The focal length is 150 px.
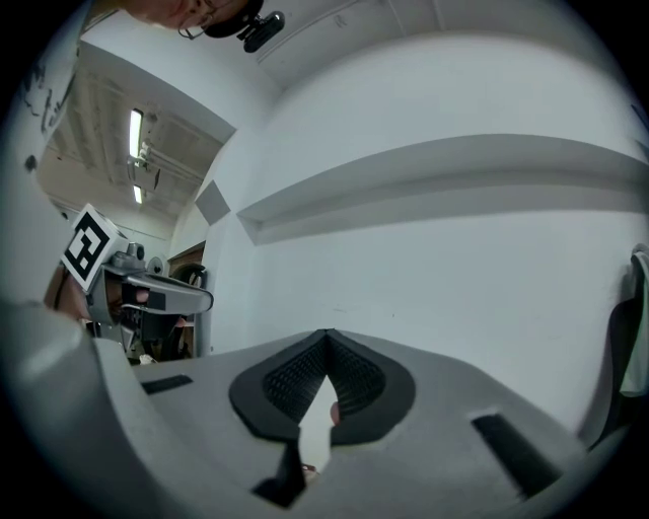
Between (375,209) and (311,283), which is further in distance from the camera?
(311,283)

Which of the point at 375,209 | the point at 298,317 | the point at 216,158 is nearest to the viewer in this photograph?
the point at 375,209

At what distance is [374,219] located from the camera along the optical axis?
1.718 ft

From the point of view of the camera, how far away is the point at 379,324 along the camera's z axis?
43.0cm

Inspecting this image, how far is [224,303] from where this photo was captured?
0.70 m

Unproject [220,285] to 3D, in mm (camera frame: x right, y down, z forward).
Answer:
(-542, 148, 694)

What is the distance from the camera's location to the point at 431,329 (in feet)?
1.15

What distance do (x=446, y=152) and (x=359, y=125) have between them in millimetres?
302

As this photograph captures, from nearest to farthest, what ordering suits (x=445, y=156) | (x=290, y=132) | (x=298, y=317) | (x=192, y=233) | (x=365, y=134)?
(x=445, y=156) → (x=365, y=134) → (x=298, y=317) → (x=290, y=132) → (x=192, y=233)

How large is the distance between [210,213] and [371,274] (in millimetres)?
1061

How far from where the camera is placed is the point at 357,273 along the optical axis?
0.51m

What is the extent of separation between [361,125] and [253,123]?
38.62 inches

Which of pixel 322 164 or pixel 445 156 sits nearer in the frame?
pixel 445 156

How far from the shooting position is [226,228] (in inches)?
29.48

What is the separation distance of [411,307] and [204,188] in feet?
3.99

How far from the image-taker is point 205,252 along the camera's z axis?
89.1cm

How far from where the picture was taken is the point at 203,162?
2160mm

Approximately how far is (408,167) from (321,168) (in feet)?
0.94

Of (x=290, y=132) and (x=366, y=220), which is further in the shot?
(x=290, y=132)

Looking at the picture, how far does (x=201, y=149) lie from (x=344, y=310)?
3.27 metres

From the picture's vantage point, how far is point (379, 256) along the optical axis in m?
0.48

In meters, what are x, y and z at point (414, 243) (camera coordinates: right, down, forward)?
(0.273, -0.040, 0.433)

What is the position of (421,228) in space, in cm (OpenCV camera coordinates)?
(30.0, -8.8, 43.1)
